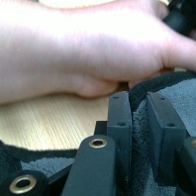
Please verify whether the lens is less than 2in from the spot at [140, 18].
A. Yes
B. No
B

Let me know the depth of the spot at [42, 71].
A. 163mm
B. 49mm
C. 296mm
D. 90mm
A

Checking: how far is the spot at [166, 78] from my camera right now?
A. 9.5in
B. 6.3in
B

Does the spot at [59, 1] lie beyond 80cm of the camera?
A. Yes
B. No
B

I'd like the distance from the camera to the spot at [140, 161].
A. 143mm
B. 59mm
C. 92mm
C

